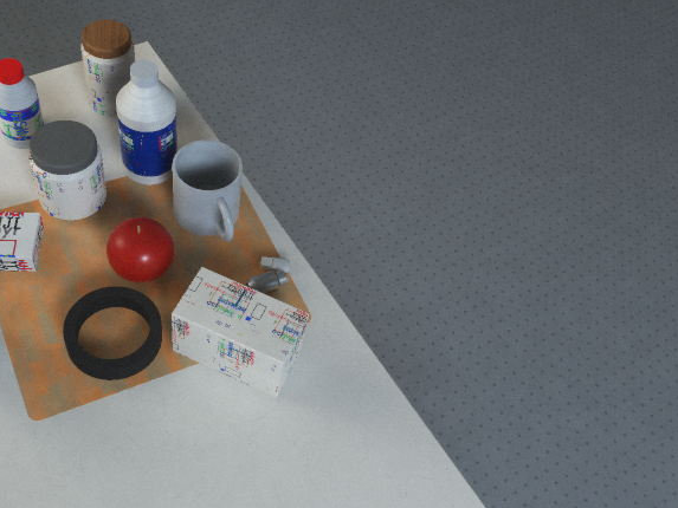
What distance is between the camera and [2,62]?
915 mm

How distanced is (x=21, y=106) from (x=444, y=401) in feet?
4.105

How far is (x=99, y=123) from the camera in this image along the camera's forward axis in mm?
1028

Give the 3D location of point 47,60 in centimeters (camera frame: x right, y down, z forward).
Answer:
(-84.4, -56.1, 232.9)

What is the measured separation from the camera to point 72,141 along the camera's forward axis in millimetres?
881

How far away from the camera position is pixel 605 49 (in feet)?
9.009

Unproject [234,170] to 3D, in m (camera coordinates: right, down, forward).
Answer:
(-0.122, -0.098, 0.945)

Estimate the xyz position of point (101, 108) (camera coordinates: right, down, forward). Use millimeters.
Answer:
(-302, -185, 1020)

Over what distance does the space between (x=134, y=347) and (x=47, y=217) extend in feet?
0.661

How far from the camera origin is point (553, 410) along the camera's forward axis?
192.2 cm

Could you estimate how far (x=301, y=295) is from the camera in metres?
0.925

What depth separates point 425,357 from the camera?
6.406ft

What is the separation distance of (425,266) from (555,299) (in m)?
0.350

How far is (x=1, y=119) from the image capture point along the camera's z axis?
95.1 centimetres

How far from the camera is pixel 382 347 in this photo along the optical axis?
6.397 ft

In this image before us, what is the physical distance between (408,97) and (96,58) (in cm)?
160.8
